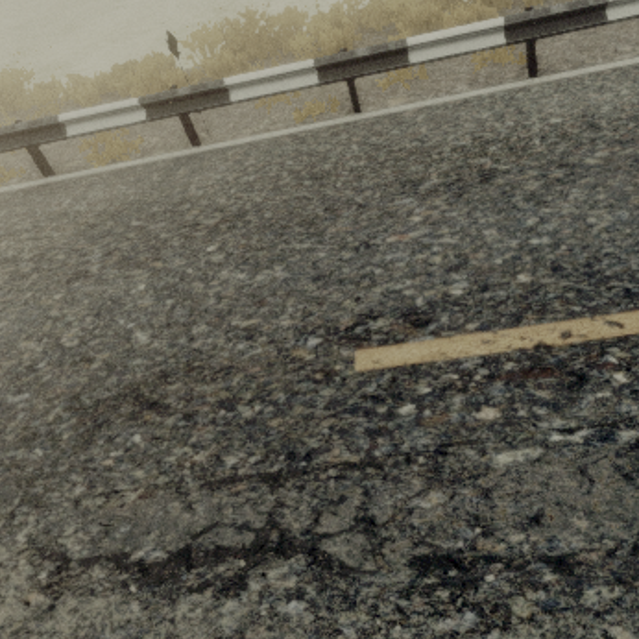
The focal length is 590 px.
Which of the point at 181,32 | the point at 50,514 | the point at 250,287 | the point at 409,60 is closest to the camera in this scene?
the point at 50,514

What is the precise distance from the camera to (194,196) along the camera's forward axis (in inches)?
236

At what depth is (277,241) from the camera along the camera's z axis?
5046 mm

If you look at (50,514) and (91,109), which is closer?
(50,514)

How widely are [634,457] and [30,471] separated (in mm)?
3576

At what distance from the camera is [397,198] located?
5064mm

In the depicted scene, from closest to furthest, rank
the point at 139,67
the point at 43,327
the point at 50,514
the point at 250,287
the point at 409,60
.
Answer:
the point at 50,514, the point at 250,287, the point at 43,327, the point at 409,60, the point at 139,67

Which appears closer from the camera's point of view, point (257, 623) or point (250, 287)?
point (257, 623)

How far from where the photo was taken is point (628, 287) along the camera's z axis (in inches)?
148

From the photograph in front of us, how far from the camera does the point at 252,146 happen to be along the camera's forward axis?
6549mm

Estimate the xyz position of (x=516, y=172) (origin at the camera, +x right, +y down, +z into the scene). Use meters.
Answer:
(1.69, -1.28, 4.90)

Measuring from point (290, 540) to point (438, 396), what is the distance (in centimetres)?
115

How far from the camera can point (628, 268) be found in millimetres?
3858

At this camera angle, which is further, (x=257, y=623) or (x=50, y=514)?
(x=50, y=514)

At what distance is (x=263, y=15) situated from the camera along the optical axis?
839 centimetres

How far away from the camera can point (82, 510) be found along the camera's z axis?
12.1 feet

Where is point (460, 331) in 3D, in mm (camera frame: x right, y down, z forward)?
(925, 57, 3860)

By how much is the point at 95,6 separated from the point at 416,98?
46.3 ft

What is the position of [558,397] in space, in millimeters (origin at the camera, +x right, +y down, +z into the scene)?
(1352, 422, 3373)

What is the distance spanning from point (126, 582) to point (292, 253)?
258 cm

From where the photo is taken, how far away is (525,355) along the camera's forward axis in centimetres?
361

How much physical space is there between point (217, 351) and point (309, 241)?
1.27m

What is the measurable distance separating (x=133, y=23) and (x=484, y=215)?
520 inches
